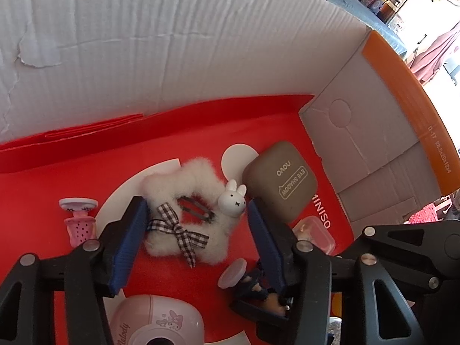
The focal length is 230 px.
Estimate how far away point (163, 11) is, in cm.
7.7
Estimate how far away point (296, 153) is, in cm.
14.8
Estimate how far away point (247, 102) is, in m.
0.15
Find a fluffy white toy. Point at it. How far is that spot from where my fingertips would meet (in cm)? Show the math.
Where the fingertips would meet: at (197, 203), depth ≈ 13.1 cm
Fluffy white toy: at (196, 177), depth ≈ 12.7 cm
Ahead = object depth − fingertip depth = 12.7 − 13.1 = -0.4 cm
Right of the fingertips ≈ -0.1 cm
Down from the fingertips ≈ -1.6 cm
Straight-line distance = √(ahead² + right² + down²) = √((-0.4)² + (-0.1)² + (-1.6)²) = 1.7 cm
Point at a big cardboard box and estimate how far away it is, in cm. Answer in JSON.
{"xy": [77, 42], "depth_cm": 7.2}
